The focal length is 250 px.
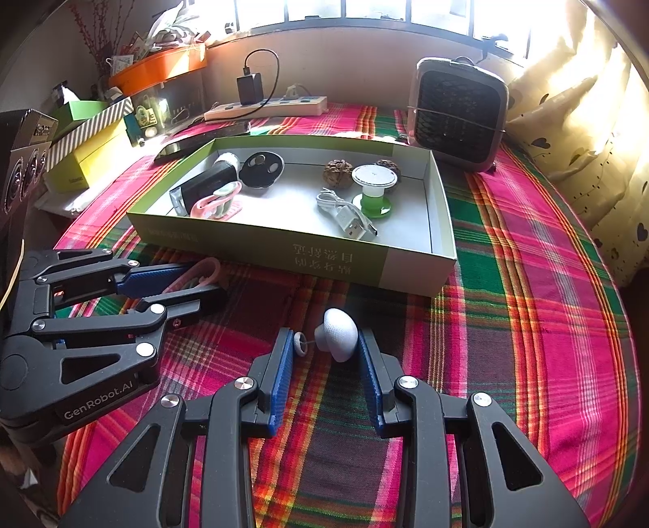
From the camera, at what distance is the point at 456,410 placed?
6.5cm

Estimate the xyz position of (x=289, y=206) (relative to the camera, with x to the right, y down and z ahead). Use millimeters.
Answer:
(-28, -55, 202)

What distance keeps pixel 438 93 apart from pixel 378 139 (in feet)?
0.376

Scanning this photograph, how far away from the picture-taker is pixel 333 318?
11.2 centimetres

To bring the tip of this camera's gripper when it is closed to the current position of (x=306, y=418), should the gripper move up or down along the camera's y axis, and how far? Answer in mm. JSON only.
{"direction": "down", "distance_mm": 32}

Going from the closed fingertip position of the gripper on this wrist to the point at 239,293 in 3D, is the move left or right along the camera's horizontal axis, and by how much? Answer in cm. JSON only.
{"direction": "left", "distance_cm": 5.3}

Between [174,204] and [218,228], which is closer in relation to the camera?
[218,228]

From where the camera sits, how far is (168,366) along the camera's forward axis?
0.387ft

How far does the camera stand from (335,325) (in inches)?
4.30

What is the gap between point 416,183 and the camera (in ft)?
0.732

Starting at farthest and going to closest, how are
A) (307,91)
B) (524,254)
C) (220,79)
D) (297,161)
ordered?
1. (220,79)
2. (307,91)
3. (297,161)
4. (524,254)

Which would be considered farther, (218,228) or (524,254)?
(524,254)

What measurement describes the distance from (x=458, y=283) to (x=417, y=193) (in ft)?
0.330

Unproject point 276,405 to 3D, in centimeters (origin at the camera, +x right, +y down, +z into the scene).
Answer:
(-1.5, 4.4, 7.4)

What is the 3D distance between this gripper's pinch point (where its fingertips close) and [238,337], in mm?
48

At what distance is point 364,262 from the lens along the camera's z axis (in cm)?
13.3

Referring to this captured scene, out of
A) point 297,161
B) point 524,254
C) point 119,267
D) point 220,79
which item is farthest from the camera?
point 220,79

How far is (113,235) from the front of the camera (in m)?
0.200

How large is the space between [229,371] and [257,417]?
0.195 feet

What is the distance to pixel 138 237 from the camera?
0.631 feet

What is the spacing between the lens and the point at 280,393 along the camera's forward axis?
8.0cm

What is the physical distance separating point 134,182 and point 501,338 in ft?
1.492

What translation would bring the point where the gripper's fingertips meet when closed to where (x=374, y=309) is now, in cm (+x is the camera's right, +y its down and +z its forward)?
(2.9, -1.5, 1.2)

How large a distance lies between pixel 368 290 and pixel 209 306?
9.4 cm

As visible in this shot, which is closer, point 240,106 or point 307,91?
point 240,106

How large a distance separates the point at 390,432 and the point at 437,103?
297 millimetres

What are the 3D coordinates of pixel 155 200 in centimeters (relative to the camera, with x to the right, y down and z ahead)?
(-15.2, -6.6, 18.5)
